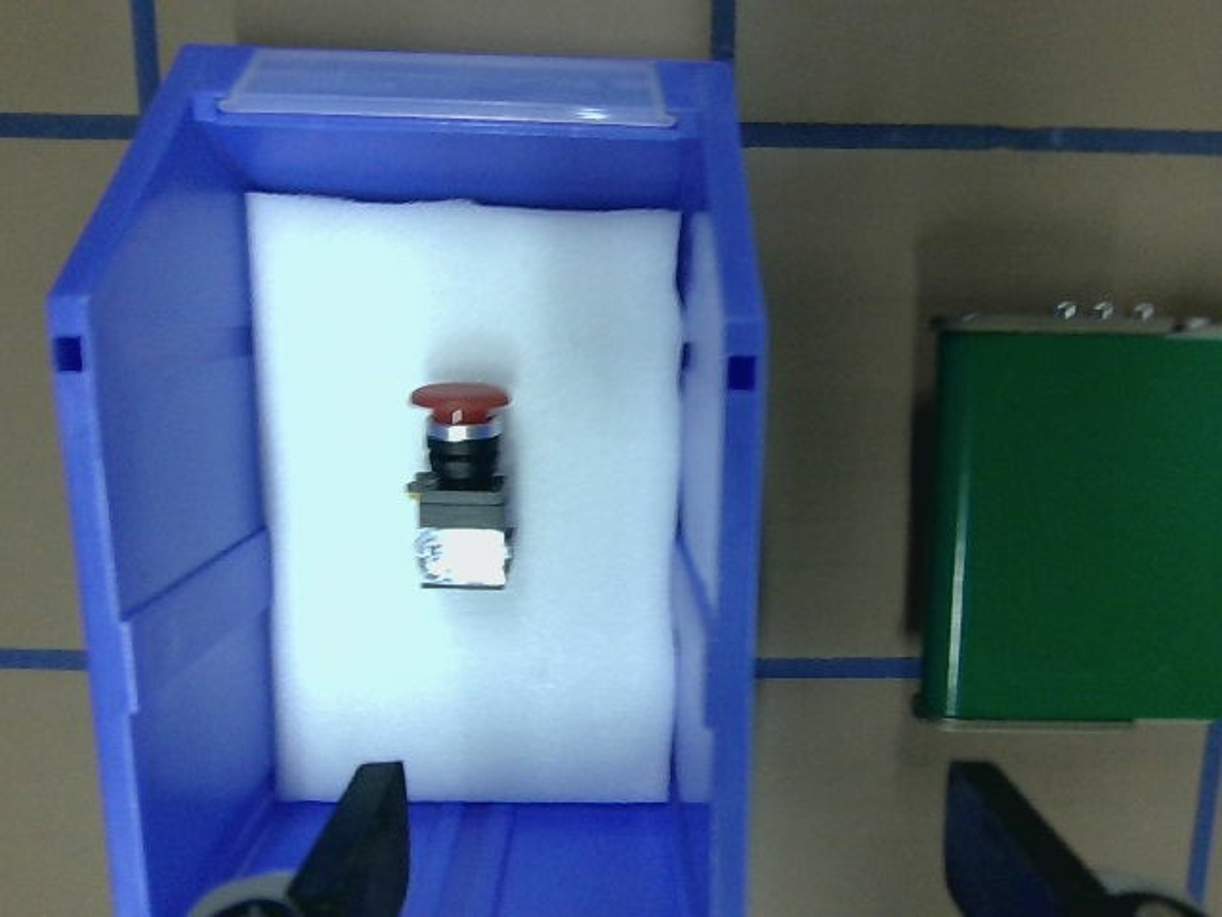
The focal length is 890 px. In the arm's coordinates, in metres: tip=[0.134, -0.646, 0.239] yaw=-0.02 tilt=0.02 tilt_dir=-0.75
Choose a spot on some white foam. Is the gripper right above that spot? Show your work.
White foam: at (531, 688)
Going straight down, the gripper lands at: (643, 537)
Error right in the image ≈ -0.049 m
Error up in the image ≈ -0.066 m
Image right, in the arm's axes = (cos(yaw), sin(yaw)) = (cos(-0.02), sin(-0.02)) = (1.000, -0.020)
Image up, in the arm's axes = (-sin(yaw), cos(yaw)) = (0.020, 1.000)
Move = error right * image right + error up * image up = -0.049 * (1.000, -0.020) + (-0.066) * (0.020, 1.000) = (-0.050, -0.065) m
Target = tip + move = (0.134, -0.646) + (-0.050, -0.065) = (0.084, -0.711) m
Length of the move = sqrt((-0.050)^2 + (-0.065)^2) = 0.082 m
Lined up (within 0.02 m)? 0.082 >= 0.02, so no
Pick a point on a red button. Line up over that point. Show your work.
Red button: at (455, 402)
Going straight down, the gripper lands at: (643, 537)
Error right in the image ≈ -0.069 m
Error up in the image ≈ 0.060 m
Image right, in the arm's axes = (cos(yaw), sin(yaw)) = (cos(-0.02), sin(-0.02)) = (1.000, -0.020)
Image up, in the arm's axes = (-sin(yaw), cos(yaw)) = (0.020, 1.000)
Move = error right * image right + error up * image up = -0.069 * (1.000, -0.020) + 0.060 * (0.020, 1.000) = (-0.068, 0.061) m
Target = tip + move = (0.134, -0.646) + (-0.068, 0.061) = (0.066, -0.585) m
Length of the move = sqrt((-0.068)^2 + 0.061^2) = 0.091 m
Lined up to begin with (within 0.02 m)? 0.091 >= 0.02, so no
